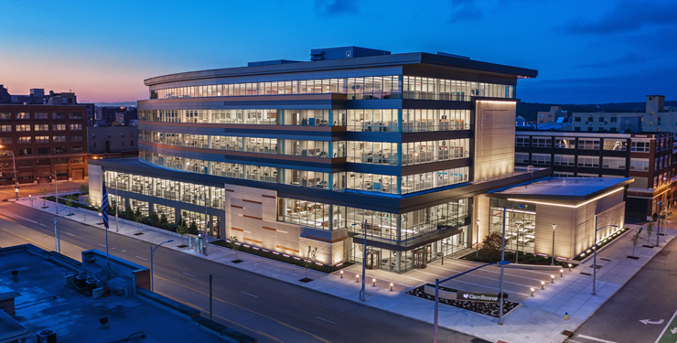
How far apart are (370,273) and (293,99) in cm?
2213

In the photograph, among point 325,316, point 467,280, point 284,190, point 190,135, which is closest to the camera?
point 325,316

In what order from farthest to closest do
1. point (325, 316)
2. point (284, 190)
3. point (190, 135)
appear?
point (190, 135) → point (284, 190) → point (325, 316)

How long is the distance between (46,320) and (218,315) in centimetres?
1598

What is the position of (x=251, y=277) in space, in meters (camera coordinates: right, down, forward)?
(-8.95, 10.87, 52.50)

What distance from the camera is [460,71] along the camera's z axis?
6262cm

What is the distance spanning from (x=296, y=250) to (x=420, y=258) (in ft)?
47.1

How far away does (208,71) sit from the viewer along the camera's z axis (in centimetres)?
7200

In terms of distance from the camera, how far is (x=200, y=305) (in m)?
43.9

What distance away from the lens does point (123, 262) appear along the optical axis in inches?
1344

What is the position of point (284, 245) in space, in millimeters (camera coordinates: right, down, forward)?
(-6492, 8838, 61125)

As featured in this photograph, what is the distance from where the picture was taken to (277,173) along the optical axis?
63.3 meters

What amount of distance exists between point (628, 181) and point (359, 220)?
42.7 metres

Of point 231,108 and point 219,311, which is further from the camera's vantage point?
point 231,108

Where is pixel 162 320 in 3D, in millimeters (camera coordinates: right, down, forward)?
(-9584, 8116, 27891)

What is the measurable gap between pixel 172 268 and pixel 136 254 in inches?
330

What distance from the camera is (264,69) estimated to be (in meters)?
64.6

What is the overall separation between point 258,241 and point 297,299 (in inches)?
765

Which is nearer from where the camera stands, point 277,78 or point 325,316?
point 325,316

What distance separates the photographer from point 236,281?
5116 centimetres

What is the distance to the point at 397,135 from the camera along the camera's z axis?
180ft

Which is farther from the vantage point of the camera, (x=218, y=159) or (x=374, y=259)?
(x=218, y=159)

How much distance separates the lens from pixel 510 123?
2886 inches
